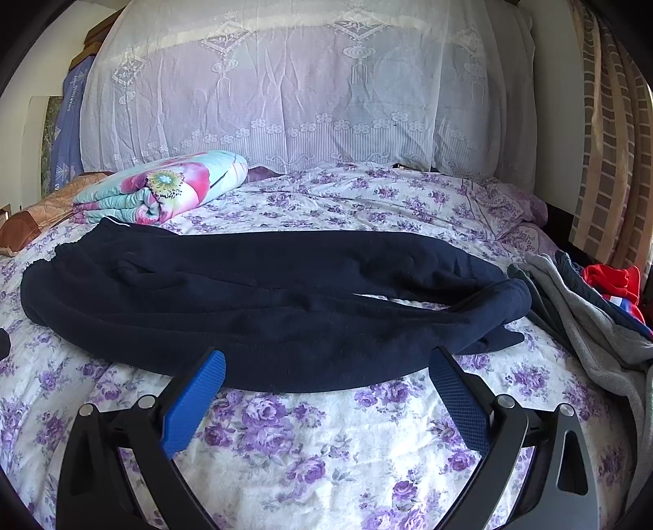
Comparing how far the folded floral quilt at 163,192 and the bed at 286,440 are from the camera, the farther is the folded floral quilt.
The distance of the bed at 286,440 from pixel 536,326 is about 33.9 cm.
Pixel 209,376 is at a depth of 9.1 cm.
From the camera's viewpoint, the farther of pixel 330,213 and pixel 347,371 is pixel 330,213.
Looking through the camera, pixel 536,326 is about 25.4 cm away.
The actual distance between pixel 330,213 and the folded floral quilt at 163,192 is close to 38.2 cm.
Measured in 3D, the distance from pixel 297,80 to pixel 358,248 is 67.4 cm.
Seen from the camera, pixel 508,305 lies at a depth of 20.9 cm.
